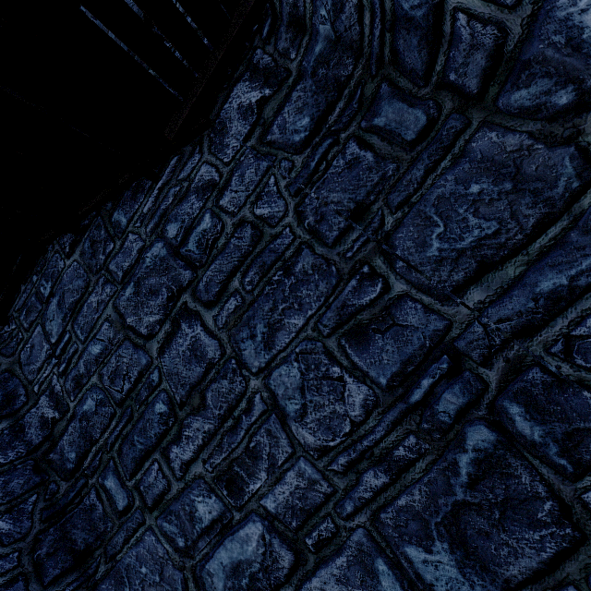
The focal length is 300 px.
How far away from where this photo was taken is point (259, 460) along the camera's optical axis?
2609mm

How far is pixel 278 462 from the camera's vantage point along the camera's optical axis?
8.31 ft

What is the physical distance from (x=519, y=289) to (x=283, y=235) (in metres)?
1.83

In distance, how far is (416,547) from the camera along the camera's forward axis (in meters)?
2.06

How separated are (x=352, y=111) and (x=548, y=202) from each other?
1.64 m

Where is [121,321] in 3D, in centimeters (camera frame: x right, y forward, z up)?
(-207, 351, -31)

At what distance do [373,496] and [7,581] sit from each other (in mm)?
3782

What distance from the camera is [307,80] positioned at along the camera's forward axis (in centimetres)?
275

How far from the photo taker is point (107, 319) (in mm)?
3611

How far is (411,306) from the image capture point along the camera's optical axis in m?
2.21

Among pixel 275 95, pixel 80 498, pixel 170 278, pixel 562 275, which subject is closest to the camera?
pixel 562 275

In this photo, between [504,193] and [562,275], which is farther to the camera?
[504,193]

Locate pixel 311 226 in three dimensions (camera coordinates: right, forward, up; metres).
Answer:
(0.14, 2.60, 0.61)

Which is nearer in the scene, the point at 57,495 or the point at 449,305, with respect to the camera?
the point at 449,305

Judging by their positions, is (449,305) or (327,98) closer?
(449,305)

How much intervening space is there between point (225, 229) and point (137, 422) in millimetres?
2329

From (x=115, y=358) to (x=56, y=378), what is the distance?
120cm

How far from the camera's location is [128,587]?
10.2 ft

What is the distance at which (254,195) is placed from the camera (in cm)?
288

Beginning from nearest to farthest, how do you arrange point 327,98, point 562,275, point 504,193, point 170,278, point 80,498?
point 562,275, point 504,193, point 327,98, point 170,278, point 80,498

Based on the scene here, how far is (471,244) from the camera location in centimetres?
208

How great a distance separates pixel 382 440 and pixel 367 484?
1.15 feet

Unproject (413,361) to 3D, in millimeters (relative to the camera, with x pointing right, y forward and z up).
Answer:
(864, 2168, -484)
